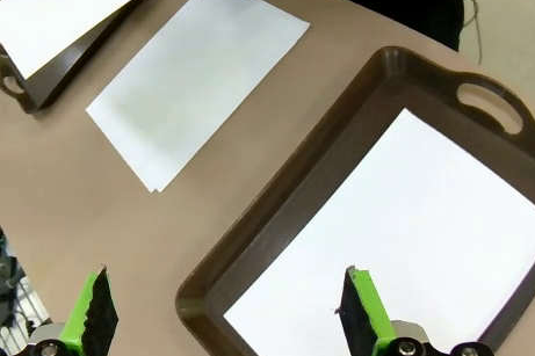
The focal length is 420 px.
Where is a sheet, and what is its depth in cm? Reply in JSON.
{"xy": [185, 82], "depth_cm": 57.9}
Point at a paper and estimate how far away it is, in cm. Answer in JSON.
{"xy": [446, 237], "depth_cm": 36.5}
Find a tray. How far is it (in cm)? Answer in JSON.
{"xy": [397, 80], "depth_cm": 44.8}
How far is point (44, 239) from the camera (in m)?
0.579
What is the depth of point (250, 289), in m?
0.426
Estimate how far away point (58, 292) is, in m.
0.532
